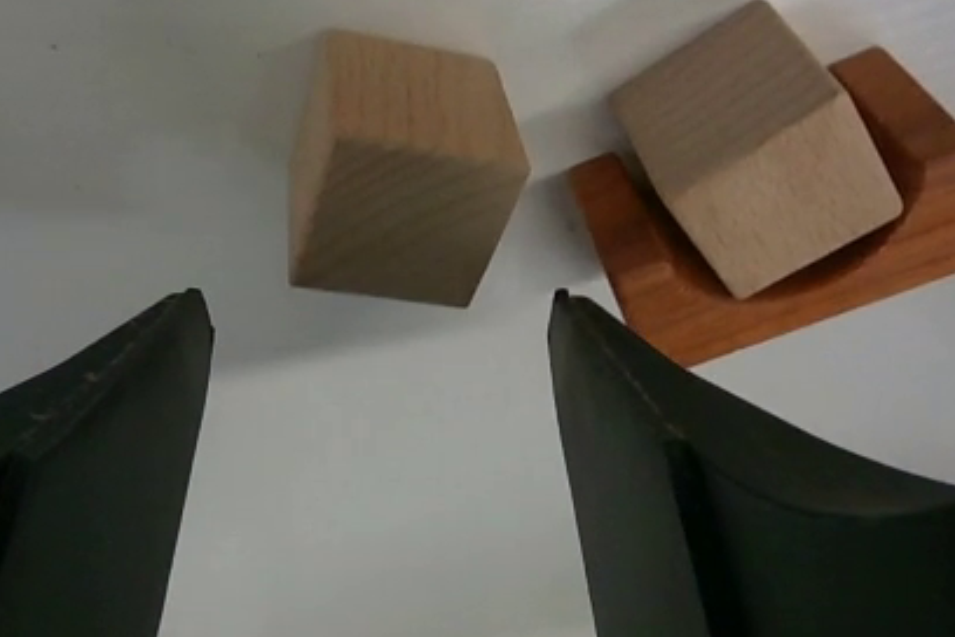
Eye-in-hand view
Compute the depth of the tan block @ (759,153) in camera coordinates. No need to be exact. 13 centimeters
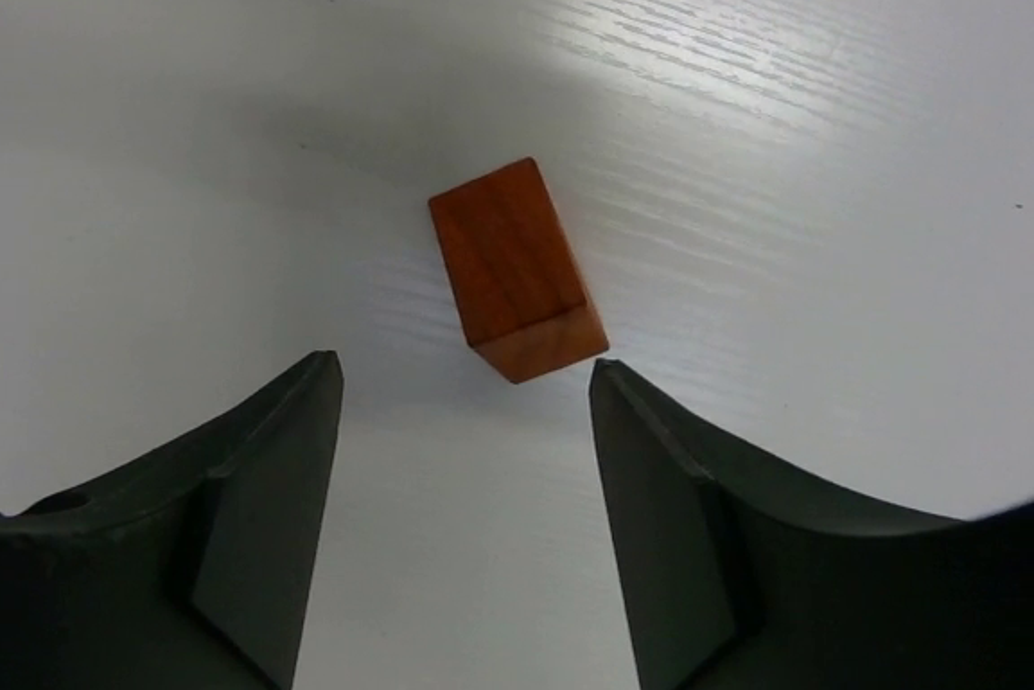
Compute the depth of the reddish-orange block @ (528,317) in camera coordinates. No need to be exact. 16 centimeters
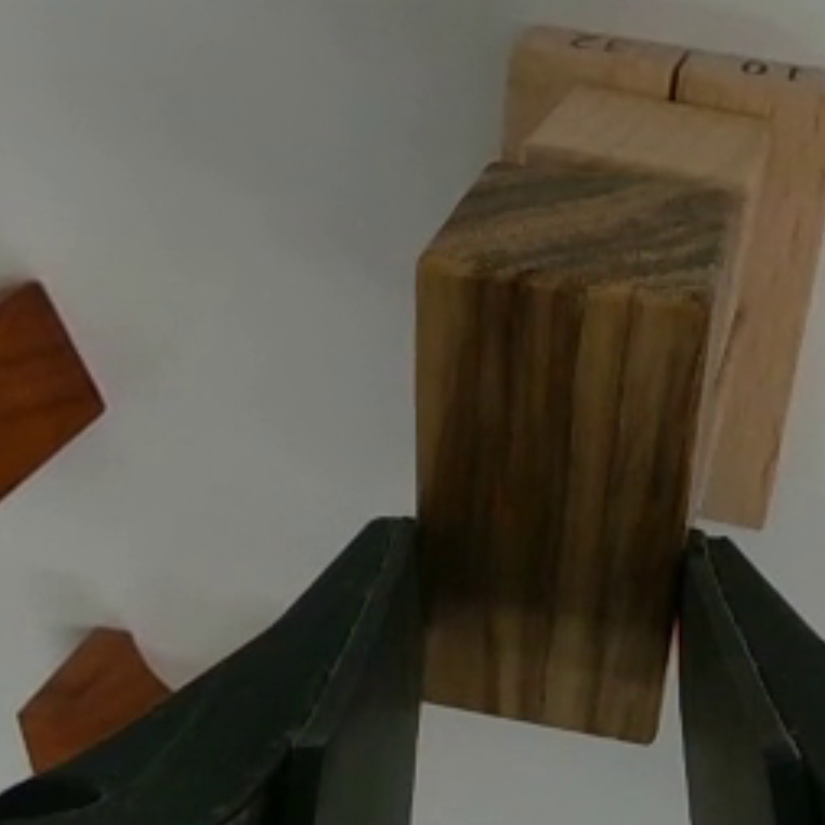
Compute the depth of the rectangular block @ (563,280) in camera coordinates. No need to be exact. 12 centimeters
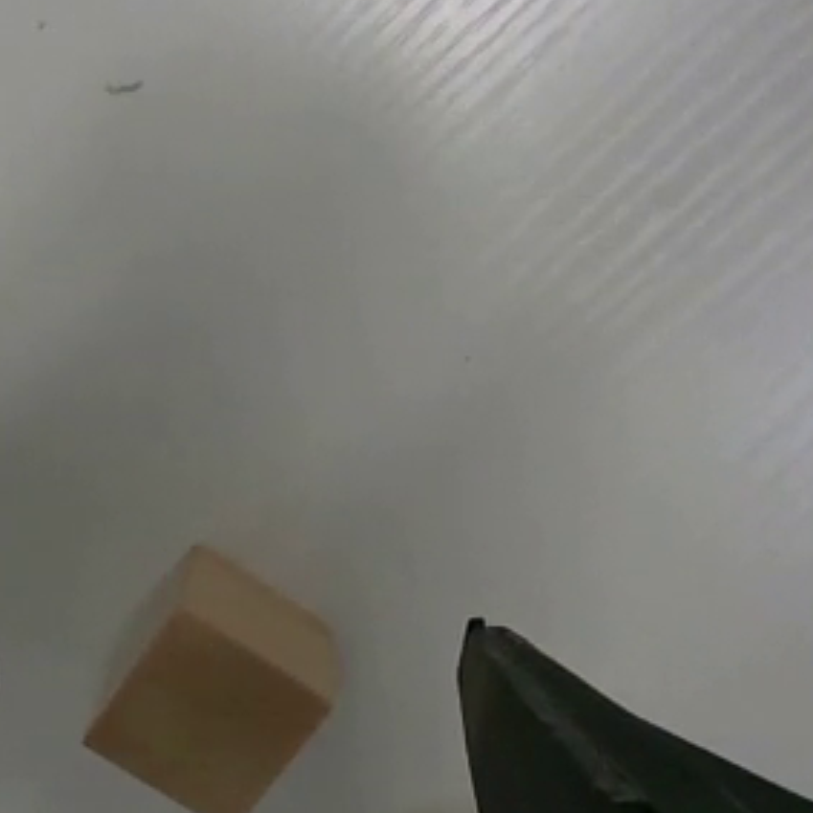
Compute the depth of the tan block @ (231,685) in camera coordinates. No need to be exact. 18 centimeters
